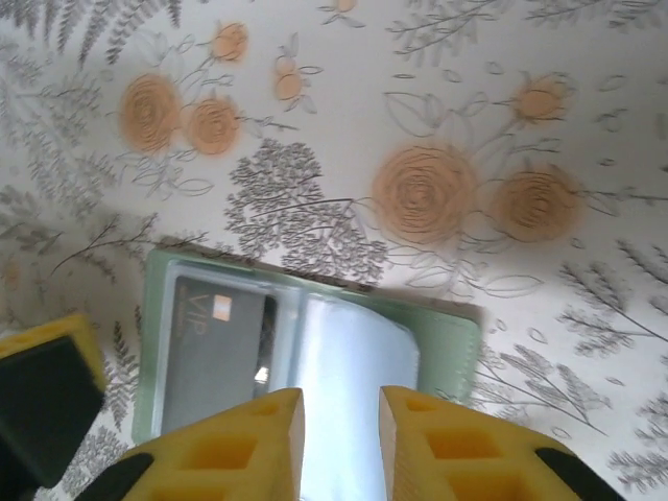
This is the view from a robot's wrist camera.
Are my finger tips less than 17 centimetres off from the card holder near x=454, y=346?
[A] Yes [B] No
A

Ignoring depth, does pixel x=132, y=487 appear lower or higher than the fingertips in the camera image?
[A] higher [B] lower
B

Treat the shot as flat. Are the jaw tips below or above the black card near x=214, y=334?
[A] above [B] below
B

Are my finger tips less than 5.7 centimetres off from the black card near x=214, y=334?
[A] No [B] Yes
A

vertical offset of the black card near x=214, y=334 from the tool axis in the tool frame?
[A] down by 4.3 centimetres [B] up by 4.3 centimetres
A

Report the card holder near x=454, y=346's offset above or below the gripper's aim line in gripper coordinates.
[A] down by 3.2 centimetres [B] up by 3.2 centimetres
A

